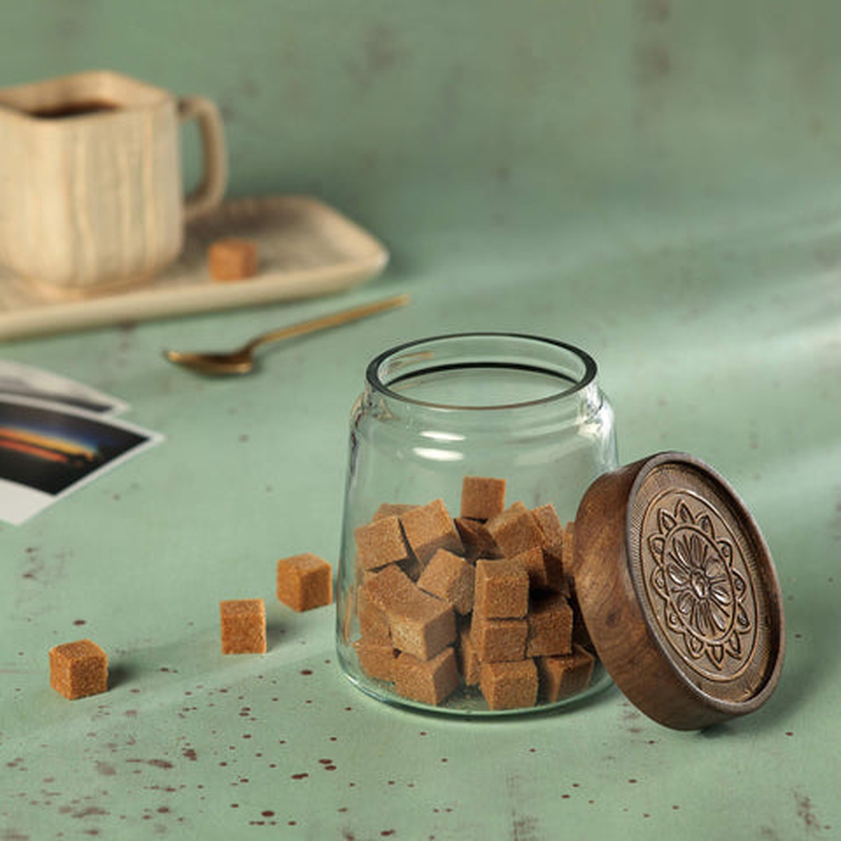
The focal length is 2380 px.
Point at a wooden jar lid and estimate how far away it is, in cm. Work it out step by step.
Pixel: (677, 593)
Endpoints: (635, 463), (722, 719)
Apparent size = √((722 - 635)² + (719 - 463)²) = 270 px
Physical size ≈ 8.7 cm
Distance from the camera = focal length · physical size / apparent size = 2380 · 8.7 / 270 = 76.7 cm
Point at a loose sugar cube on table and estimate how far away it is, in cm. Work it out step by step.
Pixel: (77, 670)
Endpoints: (49, 664), (107, 675)
Apparent size = √((107 - 49)² + (675 - 664)²) = 59 px
Physical size ≈ 2.0 cm
Distance from the camera = focal length · physical size / apparent size = 2380 · 2.0 / 59 = 80.7 cm
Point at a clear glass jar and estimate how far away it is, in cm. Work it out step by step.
Pixel: (424, 470)
Endpoints: (445, 712), (491, 333)
Apparent size = √((491 - 445)² + (712 - 333)²) = 382 px
Physical size ≈ 12.8 cm
Distance from the camera = focal length · physical size / apparent size = 2380 · 12.8 / 382 = 79.7 cm
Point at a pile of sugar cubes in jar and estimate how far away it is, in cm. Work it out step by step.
Pixel: (468, 603)
Endpoints: (356, 552), (594, 661)
Apparent size = √((594 - 356)² + (661 - 552)²) = 262 px
Physical size ≈ 8.6 cm
Distance from the camera = focal length · physical size / apparent size = 2380 · 8.6 / 262 = 78.1 cm
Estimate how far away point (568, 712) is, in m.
0.80
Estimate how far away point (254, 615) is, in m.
0.84
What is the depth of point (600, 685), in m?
0.80
